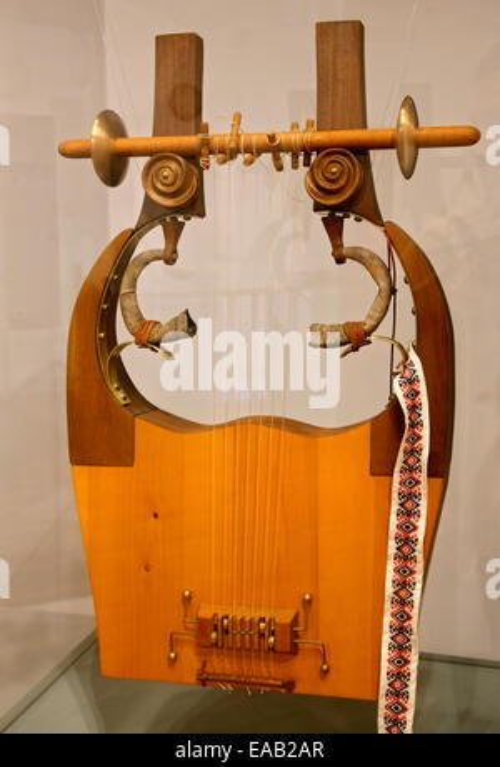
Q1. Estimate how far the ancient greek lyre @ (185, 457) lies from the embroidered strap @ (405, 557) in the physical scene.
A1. The distance is about 23.5 centimeters.

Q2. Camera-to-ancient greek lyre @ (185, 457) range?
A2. 118.1 centimeters or so.

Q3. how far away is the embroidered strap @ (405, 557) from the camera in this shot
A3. The camera is 113.0 centimeters from the embroidered strap @ (405, 557).

